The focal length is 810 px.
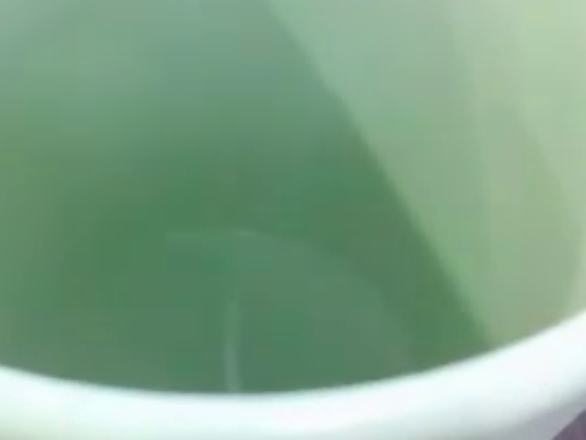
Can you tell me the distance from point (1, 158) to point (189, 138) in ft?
0.109

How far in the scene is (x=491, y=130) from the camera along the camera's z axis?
0.376 ft

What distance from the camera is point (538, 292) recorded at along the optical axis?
0.357 feet

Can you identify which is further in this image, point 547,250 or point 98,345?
point 98,345

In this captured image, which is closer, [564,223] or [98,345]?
[564,223]

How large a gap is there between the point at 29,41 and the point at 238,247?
5.7cm

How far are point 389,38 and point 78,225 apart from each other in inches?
2.44

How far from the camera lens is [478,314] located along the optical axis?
126mm

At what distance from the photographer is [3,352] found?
12.9 centimetres

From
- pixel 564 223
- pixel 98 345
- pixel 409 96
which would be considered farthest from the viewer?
pixel 98 345

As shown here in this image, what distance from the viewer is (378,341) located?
14.6cm

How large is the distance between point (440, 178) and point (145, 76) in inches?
1.97

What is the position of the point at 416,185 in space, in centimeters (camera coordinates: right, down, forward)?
(2.0, -0.5, 13.0)

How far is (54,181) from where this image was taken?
13.0 cm

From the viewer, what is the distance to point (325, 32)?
0.406ft

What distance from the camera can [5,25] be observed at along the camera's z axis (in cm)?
10.9

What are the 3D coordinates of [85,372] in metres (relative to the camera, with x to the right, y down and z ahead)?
(-0.037, 0.028, 0.143)

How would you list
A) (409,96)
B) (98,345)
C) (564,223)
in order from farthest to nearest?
(98,345), (409,96), (564,223)

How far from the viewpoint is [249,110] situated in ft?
0.443

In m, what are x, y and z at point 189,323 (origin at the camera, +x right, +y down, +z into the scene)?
(-0.019, 0.019, 0.150)

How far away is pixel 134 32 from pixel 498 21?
0.182 feet

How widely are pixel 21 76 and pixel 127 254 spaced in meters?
0.043
